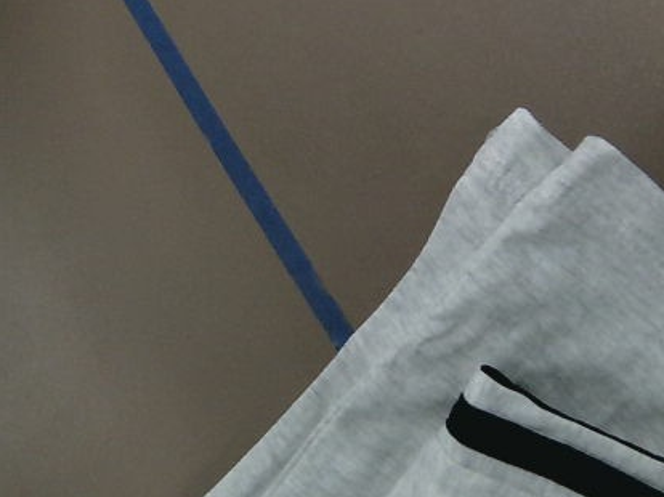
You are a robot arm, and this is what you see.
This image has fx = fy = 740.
Estimate the distance between the camera and the spot at column 597, row 234.
(1) 15 centimeters
(2) 10 centimeters
(3) 33 centimeters
(4) 22 centimeters
Answer:
4
What's the distance to the spot at column 536, row 100 from the camera position?
(1) 9 centimeters
(2) 15 centimeters
(3) 6 centimeters
(4) 25 centimeters
Answer:
4
Judging from the image, how far is the spot at column 108, row 175 from the spot at column 226, row 294?
(1) 8 centimeters
(2) 12 centimeters
(3) 5 centimeters
(4) 3 centimeters
Answer:
1
Which is the more faraway one, the spot at column 526, row 480 or the spot at column 108, row 175?
(1) the spot at column 108, row 175
(2) the spot at column 526, row 480
Answer:
1
